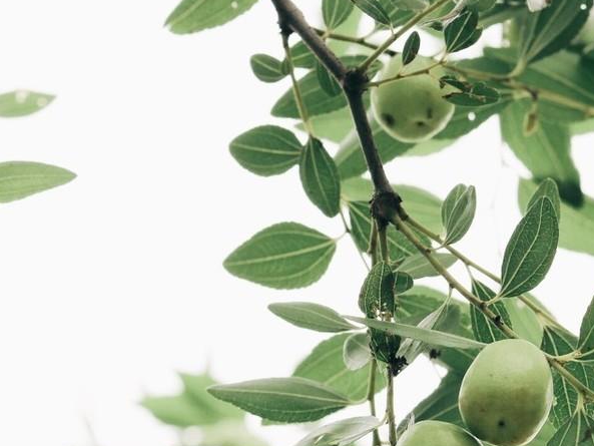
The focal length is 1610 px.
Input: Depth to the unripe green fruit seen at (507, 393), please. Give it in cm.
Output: Measured from the camera, the unripe green fruit seen at (507, 393) is 36.9 cm away.
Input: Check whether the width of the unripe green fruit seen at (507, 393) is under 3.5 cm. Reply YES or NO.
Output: YES
